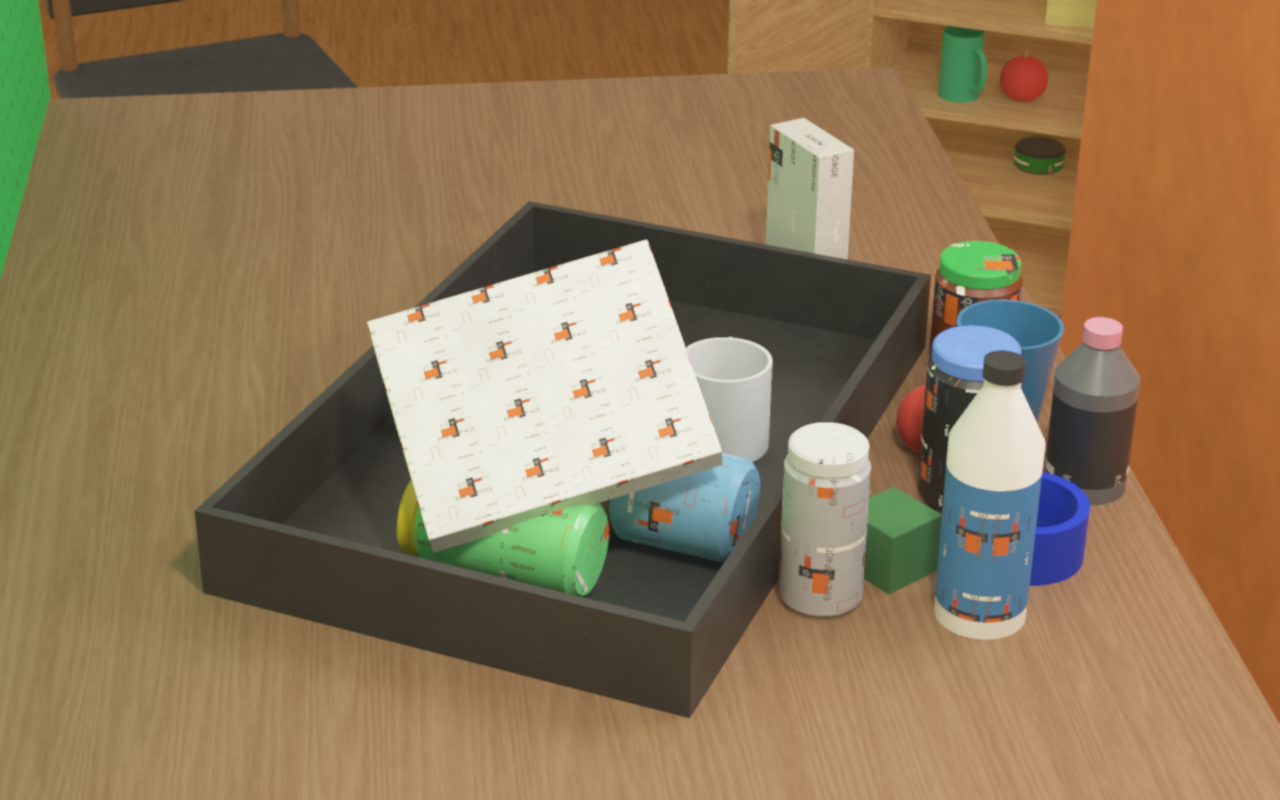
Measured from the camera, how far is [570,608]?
1620mm

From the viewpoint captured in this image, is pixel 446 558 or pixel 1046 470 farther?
pixel 1046 470

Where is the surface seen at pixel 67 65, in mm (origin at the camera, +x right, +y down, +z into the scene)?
(-933, -545, 3731)

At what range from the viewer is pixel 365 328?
6.992 feet

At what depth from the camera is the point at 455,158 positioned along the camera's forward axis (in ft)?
8.107

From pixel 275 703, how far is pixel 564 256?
69.5cm

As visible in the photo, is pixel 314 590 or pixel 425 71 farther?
pixel 425 71

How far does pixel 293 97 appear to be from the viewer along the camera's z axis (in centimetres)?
261.6

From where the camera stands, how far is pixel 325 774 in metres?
1.568

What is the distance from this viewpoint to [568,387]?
68.46 inches

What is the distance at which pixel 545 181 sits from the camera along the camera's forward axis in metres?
2.421

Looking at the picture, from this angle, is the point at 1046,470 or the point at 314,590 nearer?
the point at 314,590

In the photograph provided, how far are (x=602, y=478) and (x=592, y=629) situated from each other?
0.133m

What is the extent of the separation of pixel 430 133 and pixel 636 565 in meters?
0.885

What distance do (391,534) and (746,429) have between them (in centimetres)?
30.9

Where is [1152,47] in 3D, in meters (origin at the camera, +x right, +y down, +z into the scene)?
(0.565, -0.389, 2.526)

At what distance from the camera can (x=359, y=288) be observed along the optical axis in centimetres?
220.2
